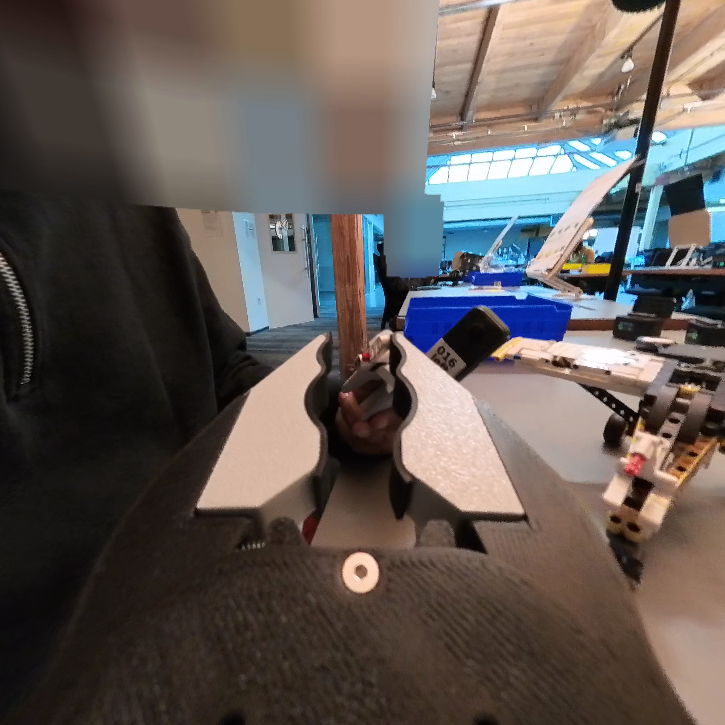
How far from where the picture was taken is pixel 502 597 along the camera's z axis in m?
0.047

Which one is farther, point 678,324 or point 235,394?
point 678,324

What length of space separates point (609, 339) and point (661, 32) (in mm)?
1493

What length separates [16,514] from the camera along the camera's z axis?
15.9 centimetres

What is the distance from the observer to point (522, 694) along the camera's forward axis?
0.039m

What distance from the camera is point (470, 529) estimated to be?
62 mm

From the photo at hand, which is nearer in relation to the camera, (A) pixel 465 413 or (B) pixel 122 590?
(B) pixel 122 590

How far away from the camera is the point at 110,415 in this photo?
0.215 m

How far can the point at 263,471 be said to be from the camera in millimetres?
71

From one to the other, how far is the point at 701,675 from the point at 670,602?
0.112 feet

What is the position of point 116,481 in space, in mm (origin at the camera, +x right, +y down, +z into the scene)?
(-169, 82, 209)

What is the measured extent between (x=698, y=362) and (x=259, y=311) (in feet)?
15.067

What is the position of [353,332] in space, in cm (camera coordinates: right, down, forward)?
(-6.2, -20.9, 212.1)

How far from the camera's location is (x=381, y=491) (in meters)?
0.255

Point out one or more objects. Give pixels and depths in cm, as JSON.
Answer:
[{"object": "white beam", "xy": [374, 347], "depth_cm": 18.6}]

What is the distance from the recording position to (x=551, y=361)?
288 mm

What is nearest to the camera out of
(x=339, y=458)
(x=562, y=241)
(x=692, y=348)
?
(x=339, y=458)

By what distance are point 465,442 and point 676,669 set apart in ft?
0.578
